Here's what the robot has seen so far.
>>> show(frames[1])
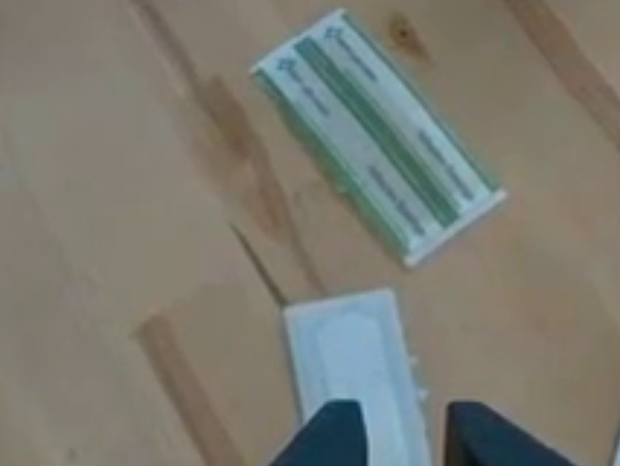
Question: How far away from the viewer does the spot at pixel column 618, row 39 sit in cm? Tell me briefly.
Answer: 31.9 cm, roughly.

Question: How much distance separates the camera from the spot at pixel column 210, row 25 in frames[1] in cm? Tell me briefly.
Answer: 33.5 cm.

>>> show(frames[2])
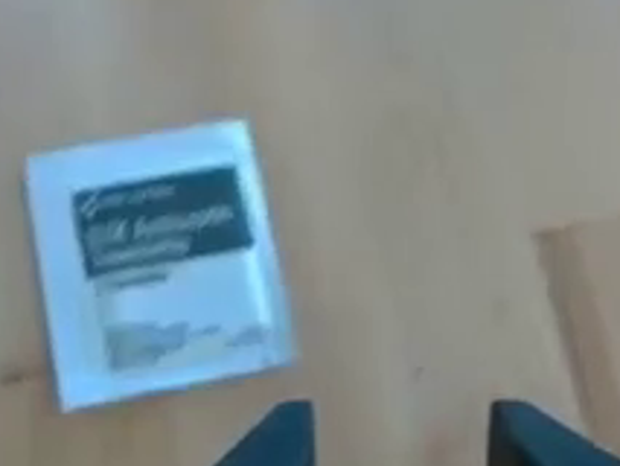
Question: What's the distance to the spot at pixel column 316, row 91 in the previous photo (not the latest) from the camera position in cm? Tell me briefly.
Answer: Roughly 32.1 cm.

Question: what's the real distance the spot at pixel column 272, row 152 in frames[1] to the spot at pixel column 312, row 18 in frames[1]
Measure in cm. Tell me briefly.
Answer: It's about 5.2 cm.

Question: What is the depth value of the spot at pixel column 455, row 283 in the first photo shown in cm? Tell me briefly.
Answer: 29.5 cm, roughly.

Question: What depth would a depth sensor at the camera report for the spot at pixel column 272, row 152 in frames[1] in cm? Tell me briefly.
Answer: Close to 31.6 cm.

